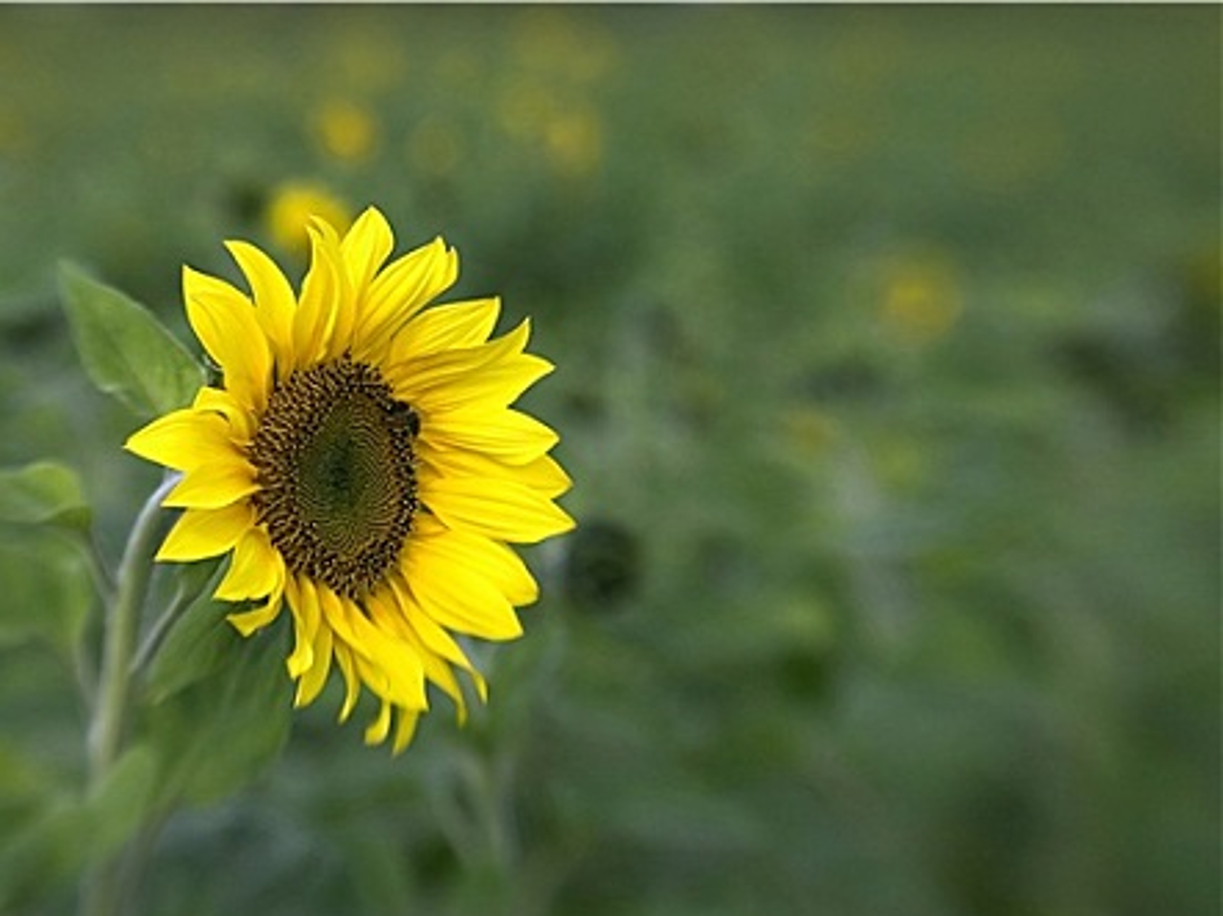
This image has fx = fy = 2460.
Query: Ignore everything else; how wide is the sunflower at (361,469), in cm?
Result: 15.9 centimeters
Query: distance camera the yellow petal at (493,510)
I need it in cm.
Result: 74.0 centimeters
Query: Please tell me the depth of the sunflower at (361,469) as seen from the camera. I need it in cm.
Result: 74.4 centimeters
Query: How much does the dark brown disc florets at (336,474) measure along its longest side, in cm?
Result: 7.0 centimeters
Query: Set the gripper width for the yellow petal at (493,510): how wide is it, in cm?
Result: 1.5 centimeters
